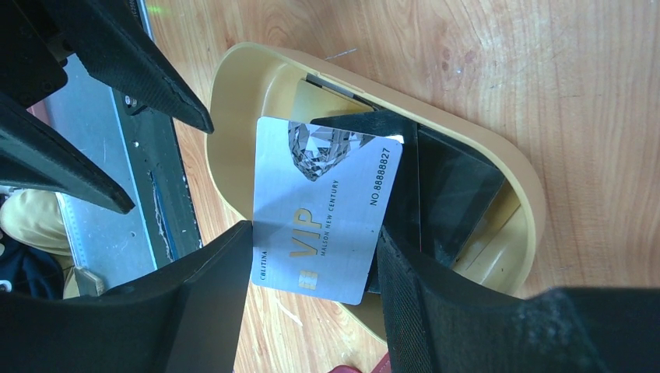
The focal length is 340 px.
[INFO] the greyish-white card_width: 53 millimetres
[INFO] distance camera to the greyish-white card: 128 millimetres
